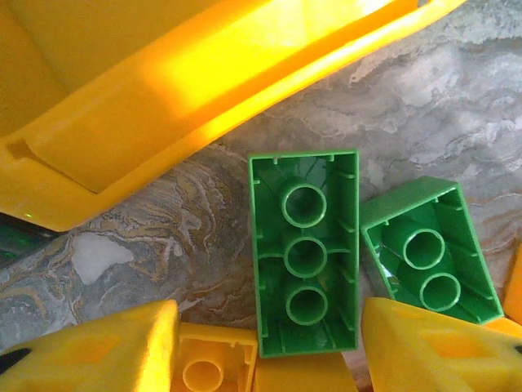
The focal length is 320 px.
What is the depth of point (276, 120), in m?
0.110
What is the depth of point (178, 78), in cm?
6.5
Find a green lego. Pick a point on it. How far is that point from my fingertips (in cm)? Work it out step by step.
Where the fingertips would meet: at (269, 317), depth ≈ 9.3 cm
Green lego: at (303, 193), depth ≈ 10.3 cm
Forward = object depth - fingertip depth = 10.3 - 9.3 = 1.0 cm
Right of the fingertips ≈ 1.1 cm
Down from the fingertips ≈ -3.6 cm
Distance = √(forward² + right² + down²) = √(1.0² + 1.1² + (-3.6)²) = 3.9 cm
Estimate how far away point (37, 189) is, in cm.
6.6
